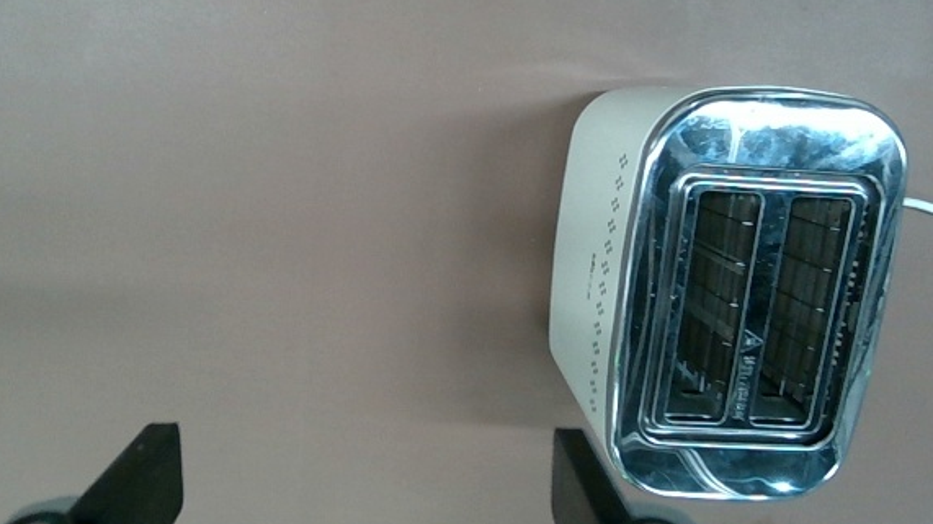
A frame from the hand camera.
teleop check: sideways distance from claw to the toaster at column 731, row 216 (cm)?
19.4 to the right

From the end effector's own viewpoint, up or down to point at the toaster?
up

